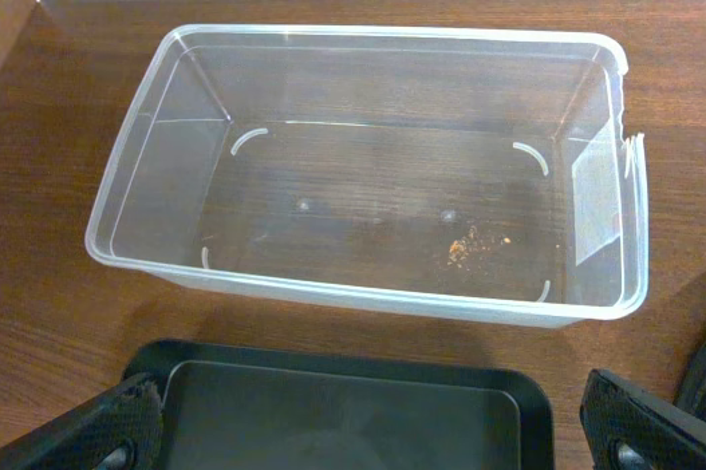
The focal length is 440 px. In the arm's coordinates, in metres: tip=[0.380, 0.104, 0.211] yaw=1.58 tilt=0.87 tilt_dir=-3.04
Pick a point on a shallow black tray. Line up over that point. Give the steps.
Shallow black tray: pixel (276, 415)
Where the gripper would land: (410, 417)
Gap right in the image ~ -0.092 m
Gap up in the image ~ 0.001 m
Image right, in the arm's axes = (cos(yaw), sin(yaw)) = (cos(1.58), sin(1.58)) = (-0.009, 1.000)
Image up, in the arm's axes = (-sin(yaw), cos(yaw)) = (-1.000, -0.009)
Move = gap right * image right + gap up * image up = -0.092 * (-0.009, 1.000) + 0.001 * (-1.000, -0.009) = (0.000, -0.092) m
Target = tip + move = (0.380, 0.104) + (0.000, -0.092) = (0.380, 0.012) m
Distance to move = sqrt(0.000**2 + (-0.092)**2) = 0.092 m
Lined up to begin with (within 0.02 m)? 0.092 >= 0.02, so no
